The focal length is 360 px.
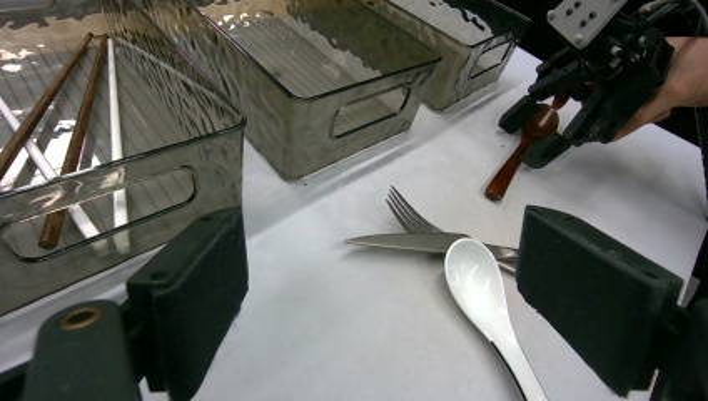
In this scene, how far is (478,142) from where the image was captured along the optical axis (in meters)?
0.372

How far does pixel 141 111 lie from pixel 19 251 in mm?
139

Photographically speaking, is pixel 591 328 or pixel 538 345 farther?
pixel 538 345

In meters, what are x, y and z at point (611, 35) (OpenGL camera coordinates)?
(0.202, 0.129, -0.281)

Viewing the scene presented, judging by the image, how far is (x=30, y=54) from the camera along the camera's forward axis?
1.018ft

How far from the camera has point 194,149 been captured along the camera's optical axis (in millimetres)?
185

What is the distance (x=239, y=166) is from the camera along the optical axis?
0.220 metres

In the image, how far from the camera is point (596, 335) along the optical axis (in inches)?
2.79

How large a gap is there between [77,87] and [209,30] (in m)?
0.126

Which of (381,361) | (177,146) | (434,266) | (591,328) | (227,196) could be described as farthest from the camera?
(434,266)

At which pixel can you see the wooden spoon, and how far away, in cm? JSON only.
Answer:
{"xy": [510, 171], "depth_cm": 34.0}

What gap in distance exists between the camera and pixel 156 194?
0.244 metres

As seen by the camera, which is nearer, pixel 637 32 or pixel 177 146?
pixel 177 146

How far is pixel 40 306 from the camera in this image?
0.186 metres

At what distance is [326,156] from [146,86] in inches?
6.90

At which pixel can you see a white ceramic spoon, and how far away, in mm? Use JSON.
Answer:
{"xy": [480, 283], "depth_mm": 242}

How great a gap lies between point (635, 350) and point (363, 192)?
0.234 metres

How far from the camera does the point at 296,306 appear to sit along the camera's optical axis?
0.714 feet

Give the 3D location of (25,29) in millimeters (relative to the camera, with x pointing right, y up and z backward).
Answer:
(-281, 147, -309)
